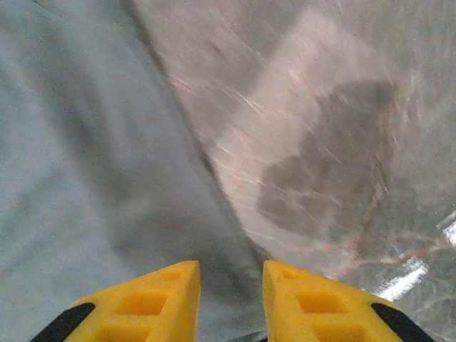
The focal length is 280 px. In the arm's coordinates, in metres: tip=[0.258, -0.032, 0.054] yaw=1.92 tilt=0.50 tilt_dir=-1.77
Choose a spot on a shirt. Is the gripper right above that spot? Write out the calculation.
Shirt: at (85, 142)
Where the gripper would land: (269, 227)
Gap right in the image ≈ -0.114 m
Gap up in the image ≈ 0.036 m
Image right, in the arm's axes = (cos(yaw), sin(yaw)) = (cos(1.92), sin(1.92)) = (-0.342, 0.940)
Image up, in the arm's axes = (-sin(yaw), cos(yaw)) = (-0.940, -0.342)
Move = gap right × image right + gap up × image up = -0.114 × (-0.342, 0.940) + 0.036 × (-0.940, -0.342) = (0.005, -0.119) m
Goal = tip + move = (0.258, -0.032) + (0.005, -0.119) = (0.263, -0.151) m
Distance to move = √(0.005² + (-0.119)²) = 0.119 m
Lined up (within 0.02 m)? 0.119 ≥ 0.02, so no
